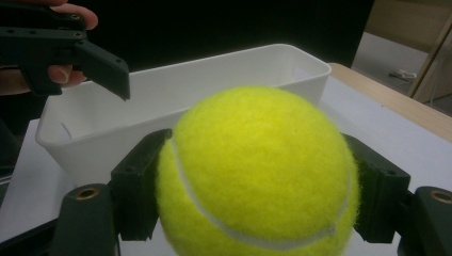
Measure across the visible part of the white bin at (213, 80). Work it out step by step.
Actual size ≈ 27.4 cm
Opposite edges: (47, 150), (308, 53)
Size in the image = sqrt((308 - 47)^2 + (150 - 53)^2) = 278 px
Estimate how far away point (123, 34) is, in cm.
86.5
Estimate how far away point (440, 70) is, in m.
1.35
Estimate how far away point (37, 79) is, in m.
0.15
